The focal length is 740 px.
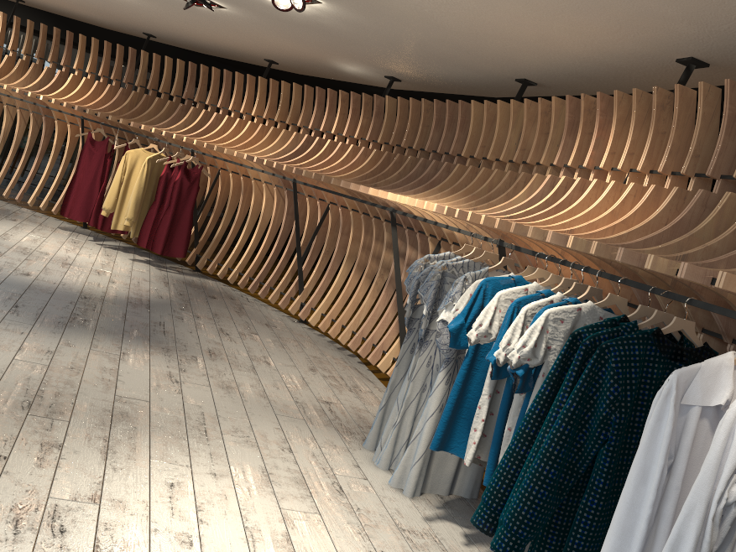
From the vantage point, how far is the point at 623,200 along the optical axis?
4.16 metres

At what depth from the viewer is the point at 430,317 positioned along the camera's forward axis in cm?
417

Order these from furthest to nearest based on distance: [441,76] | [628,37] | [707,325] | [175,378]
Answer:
1. [441,76]
2. [175,378]
3. [628,37]
4. [707,325]

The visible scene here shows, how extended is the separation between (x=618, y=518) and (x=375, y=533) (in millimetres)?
1406

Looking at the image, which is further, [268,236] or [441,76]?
[268,236]

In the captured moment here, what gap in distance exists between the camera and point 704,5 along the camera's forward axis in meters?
3.46

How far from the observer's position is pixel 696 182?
3.84 metres

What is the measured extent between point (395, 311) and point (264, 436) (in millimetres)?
2745

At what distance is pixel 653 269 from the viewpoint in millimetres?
2767

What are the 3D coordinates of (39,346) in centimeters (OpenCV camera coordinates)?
(-204, 44, 464)

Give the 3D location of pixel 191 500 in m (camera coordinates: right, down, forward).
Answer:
(-0.76, 0.96, 3.24)

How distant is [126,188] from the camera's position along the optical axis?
8886 mm

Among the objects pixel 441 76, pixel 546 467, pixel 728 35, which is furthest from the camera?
pixel 441 76

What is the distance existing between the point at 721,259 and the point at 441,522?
1848 mm

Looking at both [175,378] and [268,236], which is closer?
[175,378]

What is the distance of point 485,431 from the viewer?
360 centimetres

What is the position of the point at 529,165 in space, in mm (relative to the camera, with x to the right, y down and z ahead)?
(1227, -836, 5608)

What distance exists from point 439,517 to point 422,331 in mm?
981

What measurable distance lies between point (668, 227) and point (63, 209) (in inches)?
305

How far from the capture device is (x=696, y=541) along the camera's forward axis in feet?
6.79

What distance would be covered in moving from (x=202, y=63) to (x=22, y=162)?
3215 mm

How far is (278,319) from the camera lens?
7.76m

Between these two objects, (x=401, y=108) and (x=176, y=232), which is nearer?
(x=401, y=108)
